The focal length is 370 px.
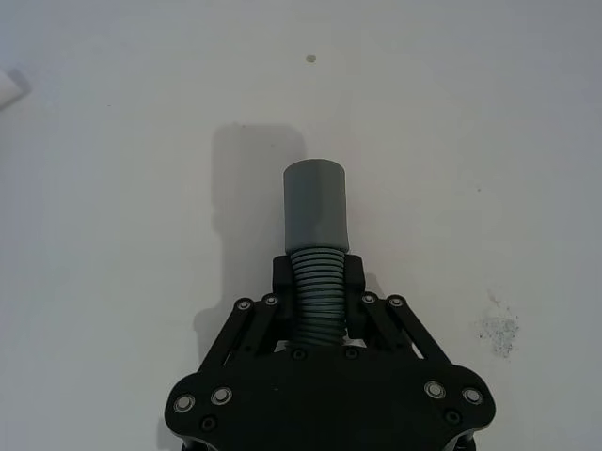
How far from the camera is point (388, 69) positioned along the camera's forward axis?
213mm

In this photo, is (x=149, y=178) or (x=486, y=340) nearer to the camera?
(x=486, y=340)

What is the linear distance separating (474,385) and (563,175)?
134mm

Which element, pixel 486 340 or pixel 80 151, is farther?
pixel 80 151

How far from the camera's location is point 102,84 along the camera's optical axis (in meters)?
0.208

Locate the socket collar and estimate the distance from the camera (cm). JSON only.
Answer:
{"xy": [316, 206], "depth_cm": 16.7}

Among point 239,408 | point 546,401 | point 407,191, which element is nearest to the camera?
point 239,408

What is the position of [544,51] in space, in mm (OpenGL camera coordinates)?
(142, 103, -215)

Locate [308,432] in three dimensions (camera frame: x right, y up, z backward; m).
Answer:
(0.001, -0.054, -0.096)

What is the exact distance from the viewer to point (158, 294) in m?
0.173

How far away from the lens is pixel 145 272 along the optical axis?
0.177 meters

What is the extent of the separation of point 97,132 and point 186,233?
0.260 feet

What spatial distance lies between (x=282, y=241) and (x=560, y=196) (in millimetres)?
139

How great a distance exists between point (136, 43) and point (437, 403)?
0.772 feet

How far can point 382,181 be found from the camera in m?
0.188

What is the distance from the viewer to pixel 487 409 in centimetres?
10.1

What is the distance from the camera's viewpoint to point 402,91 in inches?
8.19

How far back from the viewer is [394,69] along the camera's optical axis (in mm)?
213
